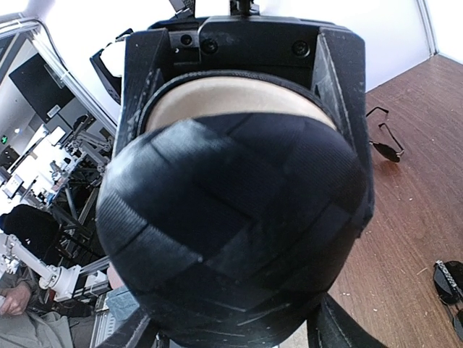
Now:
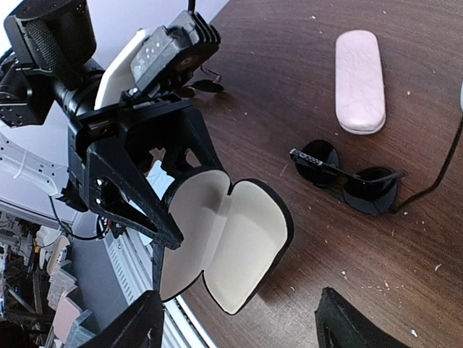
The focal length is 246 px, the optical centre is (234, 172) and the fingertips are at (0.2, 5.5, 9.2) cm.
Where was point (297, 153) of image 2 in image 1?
[442, 266]
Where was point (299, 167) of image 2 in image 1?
[435, 277]
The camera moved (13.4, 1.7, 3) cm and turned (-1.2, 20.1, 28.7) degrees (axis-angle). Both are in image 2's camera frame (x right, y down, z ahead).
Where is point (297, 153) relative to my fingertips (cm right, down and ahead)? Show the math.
Same point in image 1: (442, 266)
Lens distortion: too large to triangulate
Depth ≈ 29.3 cm
Right of the camera ≈ 7.7 cm
Down from the camera ≈ -2.3 cm
Offset = (right, down, depth) − fingertips = (7.7, -2.3, 29.3) − (0.2, 5.5, 9.2) = (7.5, -7.8, 20.1) cm
Between the fingers? no
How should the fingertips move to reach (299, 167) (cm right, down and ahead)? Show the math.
Same point in image 1: (435, 277)
Lens distortion: too large to triangulate
Depth ≈ 29.7 cm
Right of the camera = (x − centre x) × depth ÷ focal length = (299 − 234) × 29.7 ÷ 246 = 7.8 cm
Down from the camera = (y − centre y) × depth ÷ focal length = (167 − 172) × 29.7 ÷ 246 = -0.6 cm
Offset = (right, down, depth) − fingertips = (7.8, -0.6, 29.7) − (0.2, 5.5, 9.2) = (7.6, -6.1, 20.5) cm
Between the fingers? no
